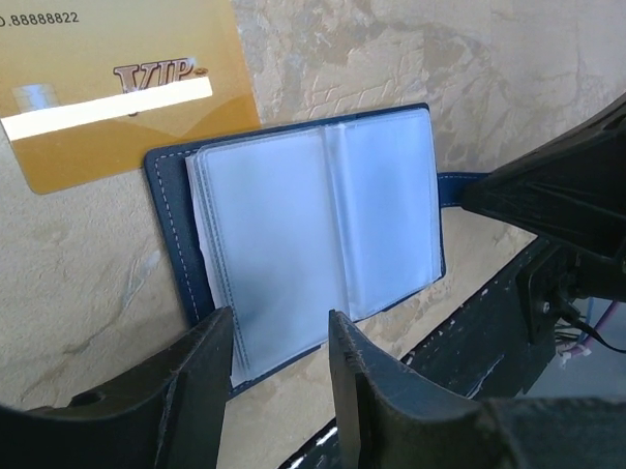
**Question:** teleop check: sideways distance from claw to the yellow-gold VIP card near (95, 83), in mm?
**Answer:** left by 57

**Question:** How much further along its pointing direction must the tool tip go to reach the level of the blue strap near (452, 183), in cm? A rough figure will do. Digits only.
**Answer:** 11

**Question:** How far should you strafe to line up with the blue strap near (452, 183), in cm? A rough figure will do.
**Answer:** right by 10

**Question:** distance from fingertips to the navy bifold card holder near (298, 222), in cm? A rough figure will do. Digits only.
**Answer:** 4

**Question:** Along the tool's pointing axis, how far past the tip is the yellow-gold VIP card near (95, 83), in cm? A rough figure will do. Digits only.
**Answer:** 4

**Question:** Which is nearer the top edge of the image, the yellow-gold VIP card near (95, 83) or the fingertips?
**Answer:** the yellow-gold VIP card near (95, 83)

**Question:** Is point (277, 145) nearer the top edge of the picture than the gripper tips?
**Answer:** yes

